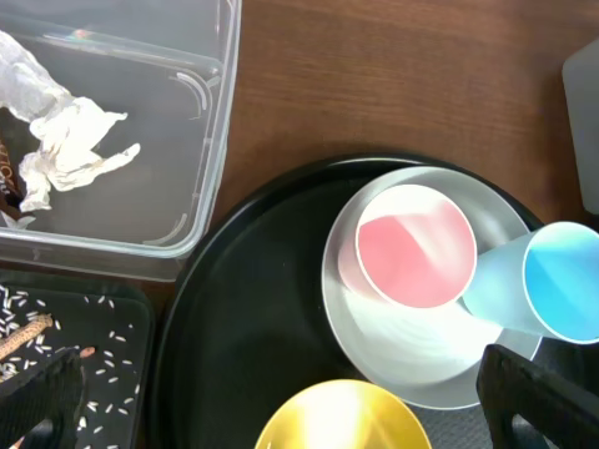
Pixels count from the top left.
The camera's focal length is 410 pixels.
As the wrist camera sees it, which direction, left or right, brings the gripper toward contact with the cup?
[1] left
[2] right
[2] right
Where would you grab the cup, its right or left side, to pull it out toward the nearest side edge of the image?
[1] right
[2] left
[1] right
